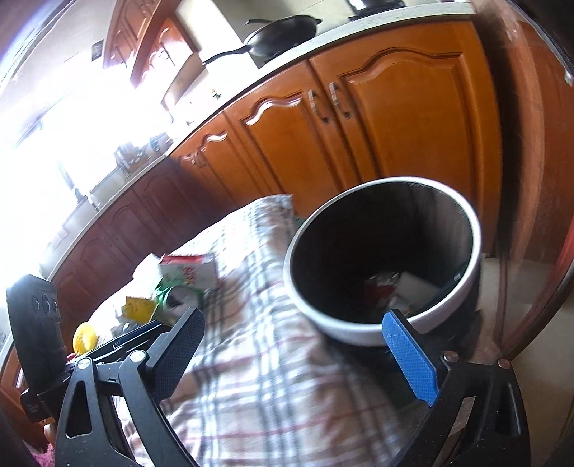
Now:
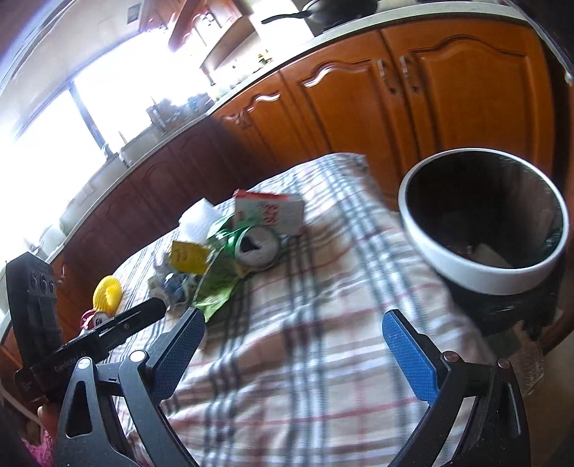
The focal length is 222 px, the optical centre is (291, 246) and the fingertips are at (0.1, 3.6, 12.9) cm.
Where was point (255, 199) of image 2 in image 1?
[176, 262]
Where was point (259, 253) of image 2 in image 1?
[183, 307]
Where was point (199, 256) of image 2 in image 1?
[147, 308]
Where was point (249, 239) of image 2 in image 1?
[173, 297]
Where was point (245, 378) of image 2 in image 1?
[175, 405]
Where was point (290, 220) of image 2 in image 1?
[207, 277]
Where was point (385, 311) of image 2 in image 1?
[261, 358]
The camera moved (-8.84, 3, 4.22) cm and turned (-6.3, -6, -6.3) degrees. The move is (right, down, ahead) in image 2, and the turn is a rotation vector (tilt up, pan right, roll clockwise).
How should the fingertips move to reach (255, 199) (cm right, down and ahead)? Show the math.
In image 1: (176, 262)
Lens distortion: too large to triangulate
Depth ~ 24.1 cm
Right of the camera = (x - centre x) * depth / focal length = (255 - 291) * 24.1 / 222 = -3.9 cm
Down from the camera = (y - centre y) * depth / focal length = (199 - 246) * 24.1 / 222 = -5.1 cm
Offset = (right, down, depth) - fingertips = (-3.9, -5.1, 24.1) - (0.1, 3.6, 12.9) = (-4.0, -8.7, 11.2) cm
Between the fingers? no
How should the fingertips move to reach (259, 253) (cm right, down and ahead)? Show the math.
In image 1: (183, 307)
Lens distortion: too large to triangulate
Depth ~ 24.4 cm
Right of the camera = (x - centre x) * depth / focal length = (259 - 291) * 24.4 / 222 = -3.5 cm
Down from the camera = (y - centre y) * depth / focal length = (253 - 246) * 24.4 / 222 = 0.8 cm
Offset = (right, down, depth) - fingertips = (-3.5, 0.8, 24.4) - (0.1, 3.6, 12.9) = (-3.6, -2.8, 11.5) cm
Between the fingers? no
